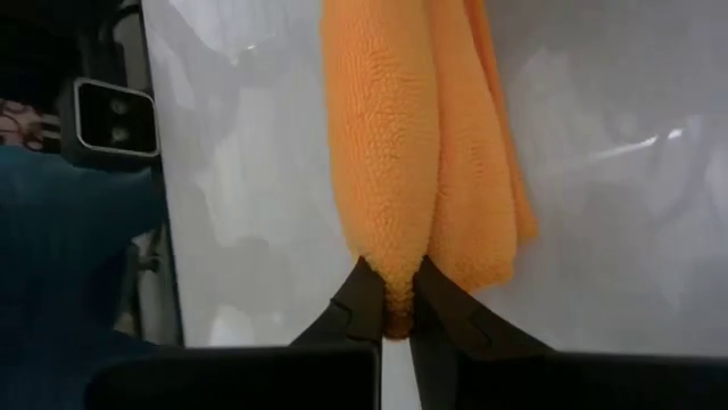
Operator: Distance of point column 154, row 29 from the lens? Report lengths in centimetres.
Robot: 25.1 cm.
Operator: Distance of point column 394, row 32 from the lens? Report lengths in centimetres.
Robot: 9.9 cm.
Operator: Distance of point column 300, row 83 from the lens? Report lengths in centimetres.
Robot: 18.4 cm.
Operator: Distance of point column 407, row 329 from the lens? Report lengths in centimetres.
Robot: 9.1 cm.
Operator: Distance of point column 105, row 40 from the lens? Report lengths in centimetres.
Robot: 24.7 cm.
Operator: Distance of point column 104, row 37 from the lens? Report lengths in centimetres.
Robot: 24.9 cm.
